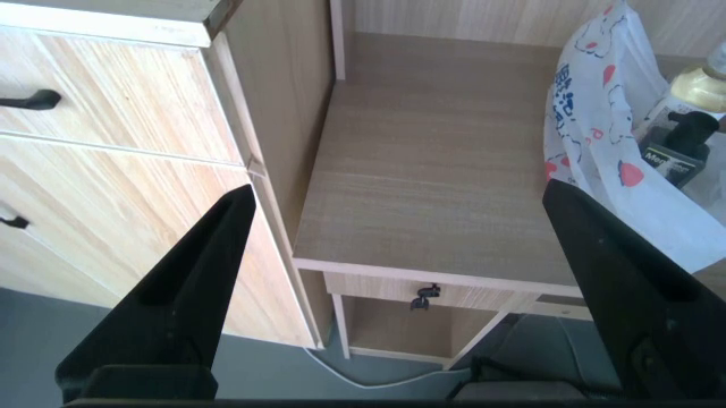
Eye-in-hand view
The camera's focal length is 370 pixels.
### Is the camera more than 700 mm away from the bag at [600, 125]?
no

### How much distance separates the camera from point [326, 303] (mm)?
902

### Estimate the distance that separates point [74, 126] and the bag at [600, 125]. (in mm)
548

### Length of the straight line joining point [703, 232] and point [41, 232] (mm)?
893

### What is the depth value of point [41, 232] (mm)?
623

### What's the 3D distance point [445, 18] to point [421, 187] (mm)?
342

